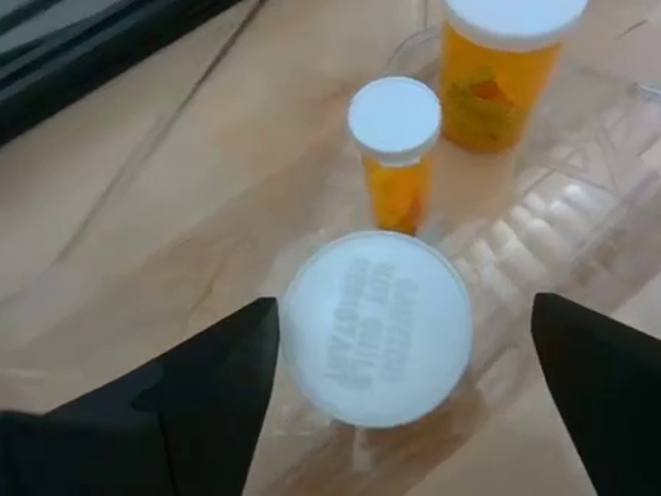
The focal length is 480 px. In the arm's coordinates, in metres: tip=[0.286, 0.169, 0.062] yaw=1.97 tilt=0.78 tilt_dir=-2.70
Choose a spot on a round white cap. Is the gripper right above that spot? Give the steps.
Round white cap: at (378, 326)
Where the gripper would land: (402, 324)
Gap right in the picture ~ -0.006 m
Gap up in the picture ~ -0.001 m
Picture right, in the arm's axes = (cos(yaw), sin(yaw)) = (cos(1.97), sin(1.97)) = (-0.389, 0.921)
Picture up, in the arm's axes = (-sin(yaw), cos(yaw)) = (-0.921, -0.389)
Move = gap right * picture right + gap up * picture up = -0.006 * (-0.389, 0.921) + (-0.001) * (-0.921, -0.389) = (0.003, -0.005) m
New position = tip + move = (0.286, 0.169) + (0.003, -0.005) = (0.289, 0.164) m
Distance to move = sqrt(0.003**2 + (-0.005)**2) = 0.006 m
Lined up (within 0.02 m)? 0.006 < 0.02, so yes
